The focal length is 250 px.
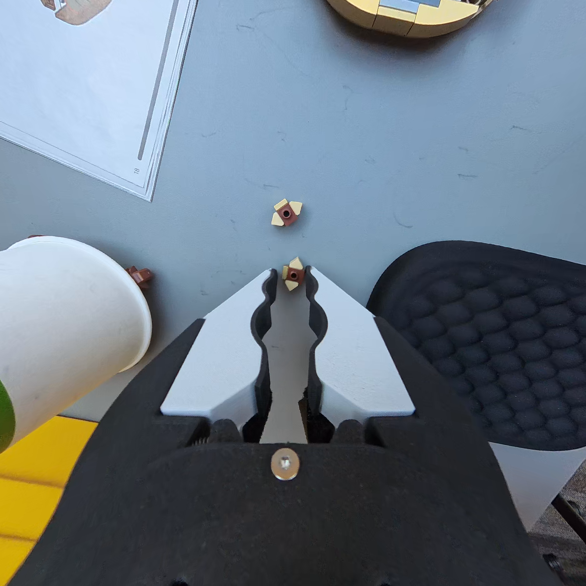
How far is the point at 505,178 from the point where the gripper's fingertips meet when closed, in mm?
128

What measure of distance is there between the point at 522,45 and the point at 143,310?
0.238m

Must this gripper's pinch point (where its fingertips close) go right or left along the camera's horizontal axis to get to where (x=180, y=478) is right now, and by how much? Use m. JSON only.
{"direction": "left", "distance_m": 0.021}

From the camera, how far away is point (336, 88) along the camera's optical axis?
0.125 m

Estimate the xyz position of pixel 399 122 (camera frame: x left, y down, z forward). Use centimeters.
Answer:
(-5.6, -8.9, 12.9)

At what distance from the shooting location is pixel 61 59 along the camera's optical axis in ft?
0.406

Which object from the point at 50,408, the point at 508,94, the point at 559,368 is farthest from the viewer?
the point at 559,368

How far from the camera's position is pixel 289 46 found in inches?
4.73

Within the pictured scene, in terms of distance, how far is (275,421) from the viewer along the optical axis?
0.637 ft

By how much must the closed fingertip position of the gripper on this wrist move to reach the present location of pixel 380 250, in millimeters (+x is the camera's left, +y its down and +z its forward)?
(-54, -11, -3)

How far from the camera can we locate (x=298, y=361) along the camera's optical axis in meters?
0.176

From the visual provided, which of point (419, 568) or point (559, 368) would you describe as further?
point (559, 368)

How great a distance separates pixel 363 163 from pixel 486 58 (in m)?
0.072

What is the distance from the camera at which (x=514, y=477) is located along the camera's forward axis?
0.202m

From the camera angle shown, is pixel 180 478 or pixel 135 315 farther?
pixel 135 315

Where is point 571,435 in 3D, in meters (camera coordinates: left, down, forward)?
(-0.186, 0.095, 0.164)

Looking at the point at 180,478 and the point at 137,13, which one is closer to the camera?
the point at 180,478

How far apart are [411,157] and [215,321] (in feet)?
0.435

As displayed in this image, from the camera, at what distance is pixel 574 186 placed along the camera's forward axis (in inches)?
5.33

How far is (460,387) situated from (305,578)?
0.519ft

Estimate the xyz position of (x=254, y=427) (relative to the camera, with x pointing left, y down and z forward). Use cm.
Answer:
(3.0, 10.5, 19.1)

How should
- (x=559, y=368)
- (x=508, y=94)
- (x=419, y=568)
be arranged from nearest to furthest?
(x=419, y=568) → (x=508, y=94) → (x=559, y=368)

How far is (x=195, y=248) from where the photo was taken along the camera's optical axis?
0.153 metres

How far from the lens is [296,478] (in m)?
0.048

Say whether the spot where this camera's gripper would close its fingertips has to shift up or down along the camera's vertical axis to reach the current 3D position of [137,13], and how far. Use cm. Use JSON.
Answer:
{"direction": "up", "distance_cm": 11.9}

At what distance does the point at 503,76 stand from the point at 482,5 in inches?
1.24

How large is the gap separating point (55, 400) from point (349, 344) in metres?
0.123
